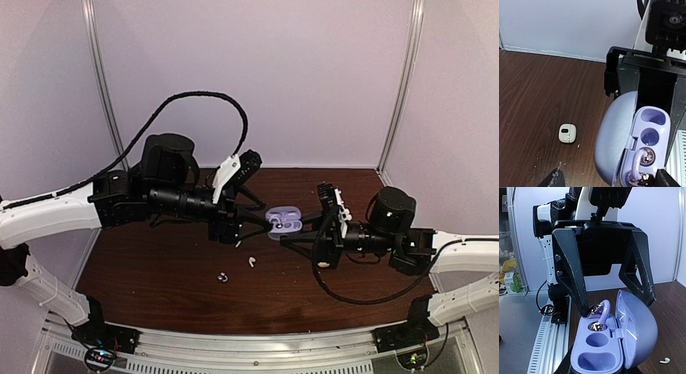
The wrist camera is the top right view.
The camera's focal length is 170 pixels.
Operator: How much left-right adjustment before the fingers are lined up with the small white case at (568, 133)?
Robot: 105 mm to the left
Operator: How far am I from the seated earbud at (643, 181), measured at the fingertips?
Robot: about 21 mm
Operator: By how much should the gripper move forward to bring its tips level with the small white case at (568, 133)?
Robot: about 279 mm
